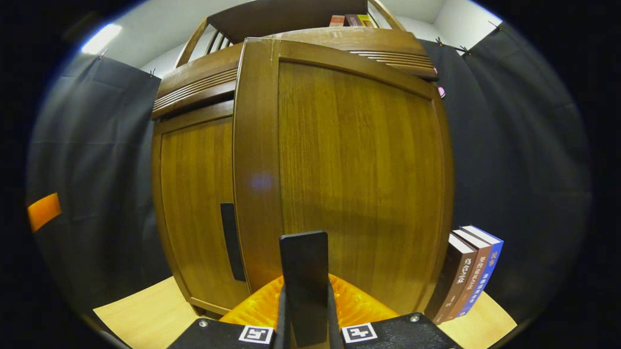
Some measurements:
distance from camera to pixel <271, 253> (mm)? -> Depth: 147 millimeters.
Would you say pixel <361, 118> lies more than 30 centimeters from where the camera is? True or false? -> False.
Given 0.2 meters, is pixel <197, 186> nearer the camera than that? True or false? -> False.
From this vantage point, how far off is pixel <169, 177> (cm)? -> It's roughly 32.3 centimeters from the lens.
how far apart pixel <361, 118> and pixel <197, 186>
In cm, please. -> About 30.9 centimeters apart.
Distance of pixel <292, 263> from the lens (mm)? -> The depth is 109 millimeters.
